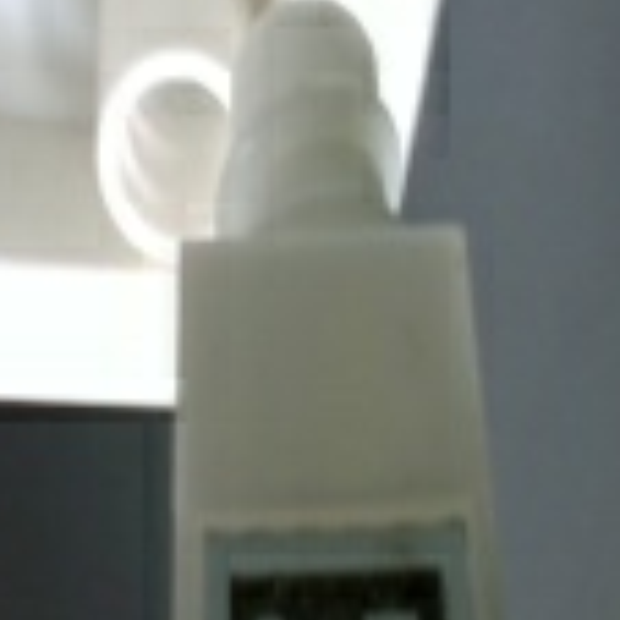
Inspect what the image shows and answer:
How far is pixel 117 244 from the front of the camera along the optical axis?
0.187m

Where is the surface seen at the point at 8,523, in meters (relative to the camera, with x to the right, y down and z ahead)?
(-0.094, 0.037, 0.266)

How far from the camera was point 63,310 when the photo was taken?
18.8 cm

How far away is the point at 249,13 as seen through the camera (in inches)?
7.14

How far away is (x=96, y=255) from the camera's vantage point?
18.5 cm

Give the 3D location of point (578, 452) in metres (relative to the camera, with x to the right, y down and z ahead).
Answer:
(0.086, 0.026, 0.281)

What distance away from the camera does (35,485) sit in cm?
25.9

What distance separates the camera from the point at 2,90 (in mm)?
194

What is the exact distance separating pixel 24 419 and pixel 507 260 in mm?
138

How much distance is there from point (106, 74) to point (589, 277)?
0.468 ft

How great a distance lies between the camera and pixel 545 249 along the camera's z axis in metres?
0.238

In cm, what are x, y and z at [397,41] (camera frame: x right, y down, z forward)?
(1.7, -2.8, 16.5)

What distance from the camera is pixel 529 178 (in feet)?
0.743

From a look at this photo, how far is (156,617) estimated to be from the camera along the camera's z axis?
29.8 cm
